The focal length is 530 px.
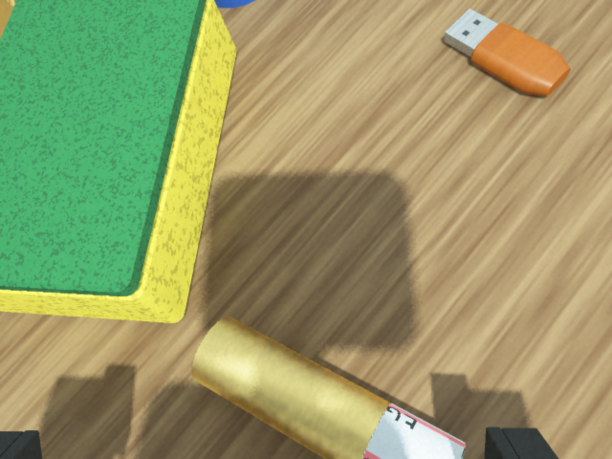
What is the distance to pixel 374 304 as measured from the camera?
0.144 metres

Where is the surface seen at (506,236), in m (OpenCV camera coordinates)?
(0.054, 0.002, 0.144)

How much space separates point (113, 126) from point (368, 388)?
0.097m

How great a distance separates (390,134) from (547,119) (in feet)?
0.149

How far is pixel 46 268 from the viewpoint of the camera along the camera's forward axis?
128mm

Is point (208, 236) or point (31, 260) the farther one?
point (208, 236)

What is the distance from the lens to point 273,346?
0.130 meters

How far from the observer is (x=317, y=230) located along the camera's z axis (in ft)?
0.511

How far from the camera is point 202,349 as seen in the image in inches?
5.09

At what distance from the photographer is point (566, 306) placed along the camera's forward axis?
5.26 inches

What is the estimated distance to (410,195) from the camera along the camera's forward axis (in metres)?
0.154

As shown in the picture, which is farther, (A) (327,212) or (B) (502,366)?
(A) (327,212)

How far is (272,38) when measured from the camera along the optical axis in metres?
0.189

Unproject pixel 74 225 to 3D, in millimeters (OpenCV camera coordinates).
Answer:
(-58, -1, 132)

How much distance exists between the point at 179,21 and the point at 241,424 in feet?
0.373

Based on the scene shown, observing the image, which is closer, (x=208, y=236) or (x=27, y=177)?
(x=27, y=177)

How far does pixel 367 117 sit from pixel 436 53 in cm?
3.2
